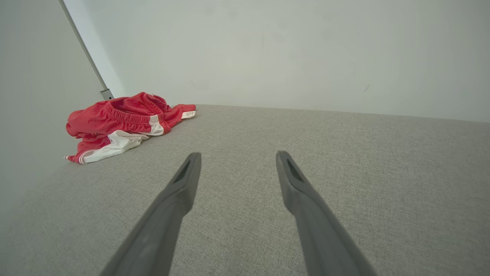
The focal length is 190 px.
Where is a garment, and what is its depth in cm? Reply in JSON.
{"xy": [122, 122], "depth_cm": 35.1}
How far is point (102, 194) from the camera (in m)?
0.274
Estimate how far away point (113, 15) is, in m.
0.750
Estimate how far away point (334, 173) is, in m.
0.212
